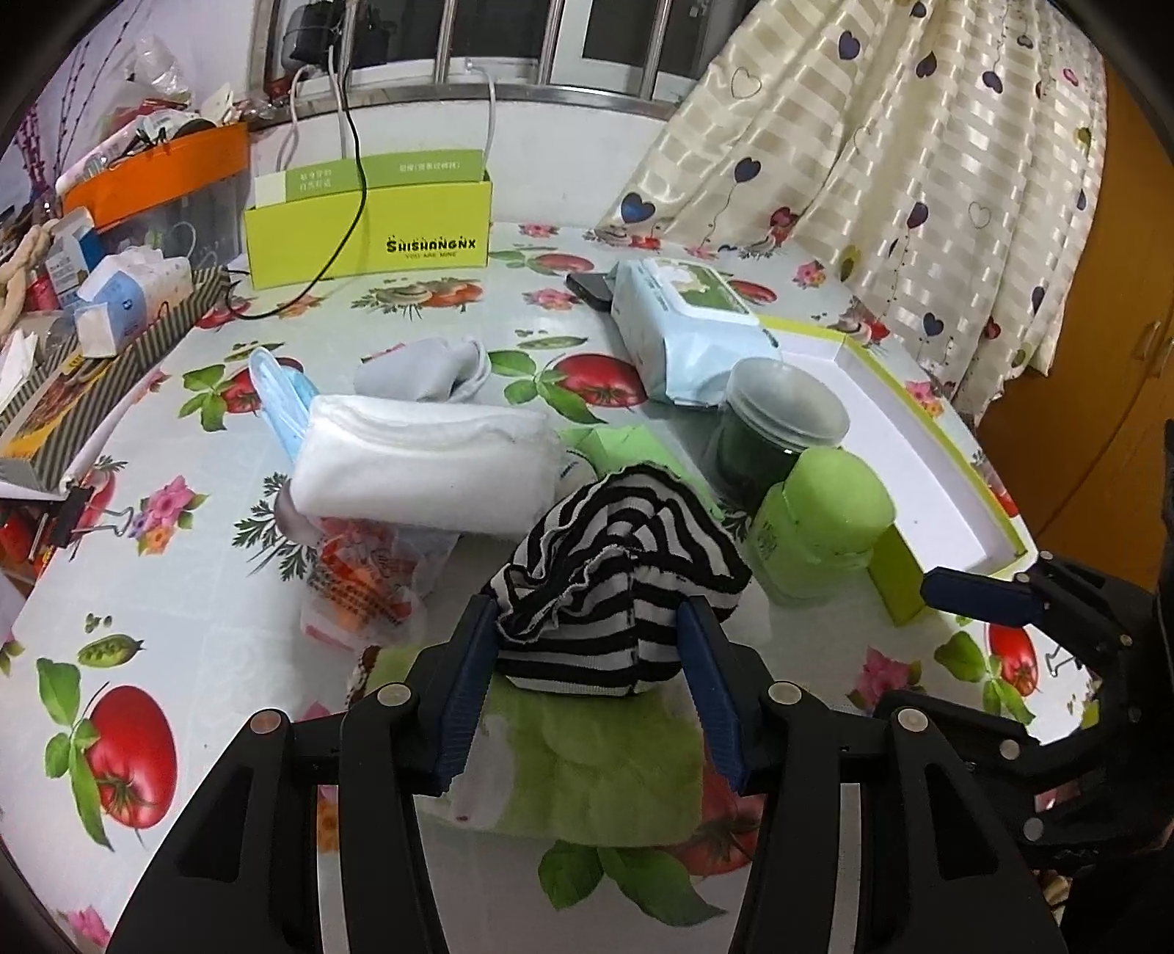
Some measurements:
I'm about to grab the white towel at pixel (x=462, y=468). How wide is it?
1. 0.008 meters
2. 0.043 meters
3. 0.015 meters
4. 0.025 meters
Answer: 2.
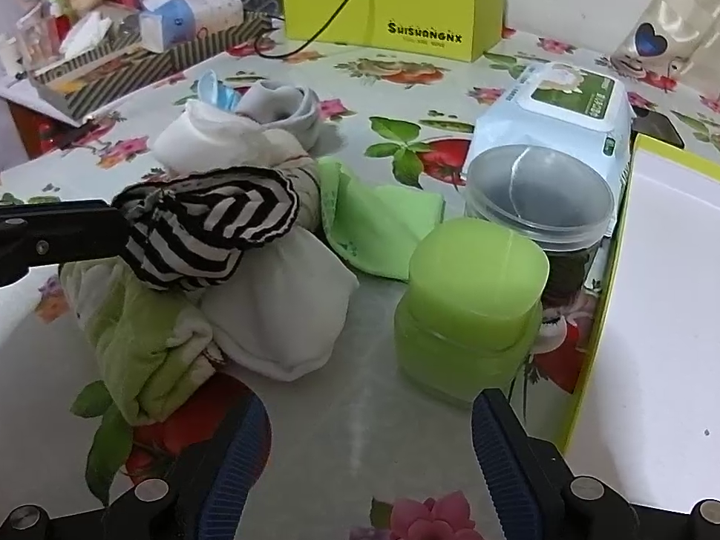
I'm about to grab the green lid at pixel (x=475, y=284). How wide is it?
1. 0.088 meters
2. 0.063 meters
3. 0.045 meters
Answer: 3.
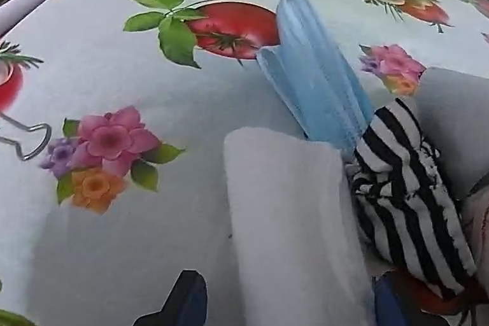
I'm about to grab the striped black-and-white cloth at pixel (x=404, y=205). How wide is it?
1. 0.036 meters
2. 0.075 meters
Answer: 1.
